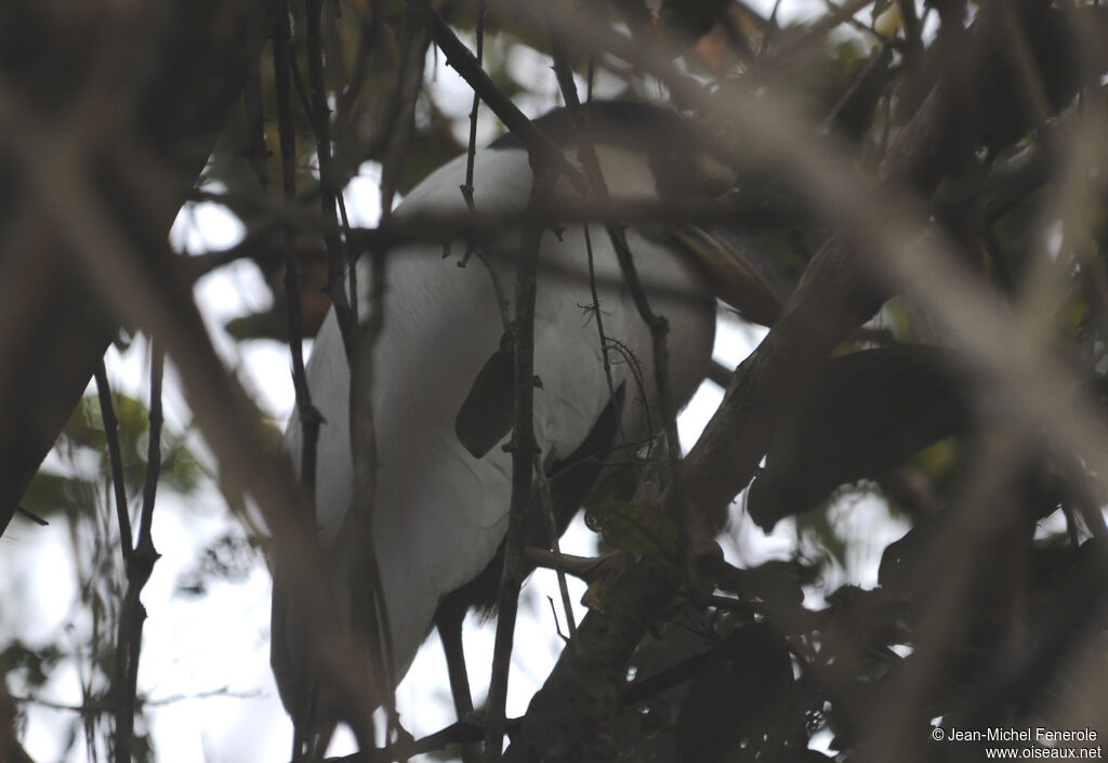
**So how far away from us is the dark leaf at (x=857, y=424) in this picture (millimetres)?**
891 millimetres

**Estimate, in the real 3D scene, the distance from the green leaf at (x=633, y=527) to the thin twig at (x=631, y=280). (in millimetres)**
134 millimetres

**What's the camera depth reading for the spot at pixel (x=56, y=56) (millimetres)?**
719 millimetres

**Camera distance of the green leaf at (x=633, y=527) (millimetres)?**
900 millimetres

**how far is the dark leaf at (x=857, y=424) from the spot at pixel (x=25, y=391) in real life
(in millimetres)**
434 millimetres

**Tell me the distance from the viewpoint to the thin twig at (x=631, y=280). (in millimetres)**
893 millimetres

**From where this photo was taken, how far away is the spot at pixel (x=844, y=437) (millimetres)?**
895 millimetres

